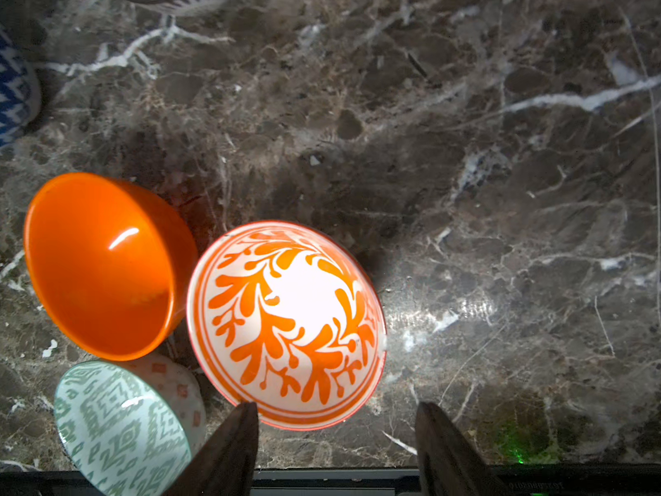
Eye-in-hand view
Operator: how far to the plain orange bowl at <109, 243> from the fingertips
Round it. Tell me briefly.
Robot: About 21 centimetres straight-line.
Operator: how far to the orange-white patterned bowl at <288, 327> from the fingertips
Round it. Tell me briefly.
Robot: About 11 centimetres straight-line.
